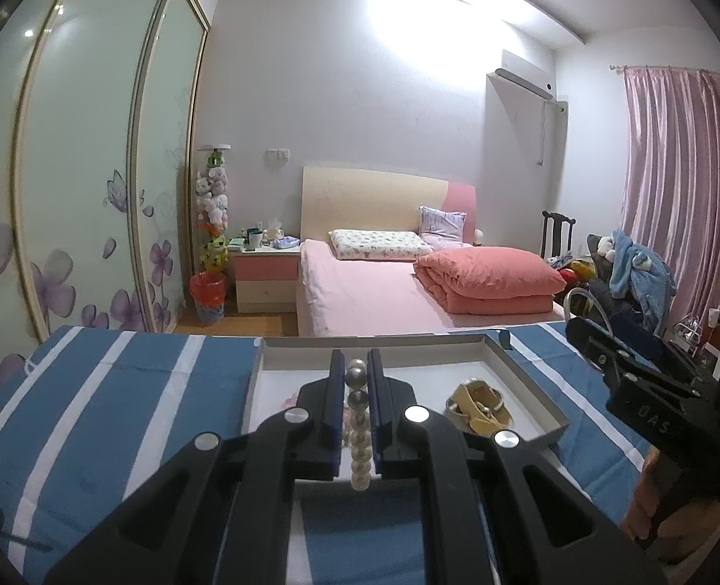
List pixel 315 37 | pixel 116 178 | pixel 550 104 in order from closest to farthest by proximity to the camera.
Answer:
pixel 116 178 < pixel 315 37 < pixel 550 104

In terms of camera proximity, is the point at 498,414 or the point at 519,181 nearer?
the point at 498,414

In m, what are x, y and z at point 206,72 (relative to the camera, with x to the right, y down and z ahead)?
(-1.156, -1.658, 1.510)

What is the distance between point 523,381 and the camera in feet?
1.052

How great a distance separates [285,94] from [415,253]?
151.7 centimetres

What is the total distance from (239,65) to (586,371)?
253.4 cm

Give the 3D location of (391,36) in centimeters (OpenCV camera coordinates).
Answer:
(26.7, -209.7, 170.3)

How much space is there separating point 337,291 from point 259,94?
1615 mm

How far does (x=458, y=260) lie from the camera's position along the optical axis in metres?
1.301

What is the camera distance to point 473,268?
122.7 centimetres

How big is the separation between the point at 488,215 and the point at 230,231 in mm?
2242

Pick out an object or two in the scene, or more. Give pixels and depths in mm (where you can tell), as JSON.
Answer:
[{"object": "nightstand", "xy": [264, 277], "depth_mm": 1885}, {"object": "white pearl strand", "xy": [358, 434]}, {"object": "cluttered chair", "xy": [633, 277]}, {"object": "shallow white tray", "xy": [533, 386], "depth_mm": 301}, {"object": "pink bed", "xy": [405, 291], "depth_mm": 1444}]

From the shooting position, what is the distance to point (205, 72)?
4.950 ft

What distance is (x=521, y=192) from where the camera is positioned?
2487 millimetres

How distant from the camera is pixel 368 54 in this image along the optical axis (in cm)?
174.5

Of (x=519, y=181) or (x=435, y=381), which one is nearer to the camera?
(x=435, y=381)

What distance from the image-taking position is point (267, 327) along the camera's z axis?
182.2cm

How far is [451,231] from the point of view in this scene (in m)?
2.231
